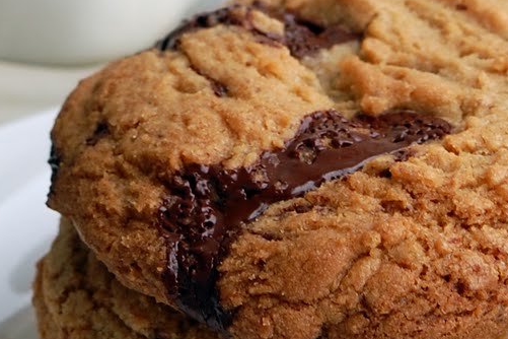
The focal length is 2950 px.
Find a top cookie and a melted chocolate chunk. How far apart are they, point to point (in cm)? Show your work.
Top cookie: pixel (372, 159), depth ~ 37.5 cm
Melted chocolate chunk: pixel (267, 184), depth ~ 37.4 cm
Gap in the image plane ~ 1.4 cm
Depth gap = 37.5 - 37.4 = 0.1 cm
Straight-line distance = sqrt(gap in the image plane**2 + depth gap**2) = sqrt(1.4**2 + 0.1**2) = 1.4 cm
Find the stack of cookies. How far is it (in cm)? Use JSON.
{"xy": [365, 267], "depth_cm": 36.0}
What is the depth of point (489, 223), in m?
0.365
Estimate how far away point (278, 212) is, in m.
0.369
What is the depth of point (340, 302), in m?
0.360
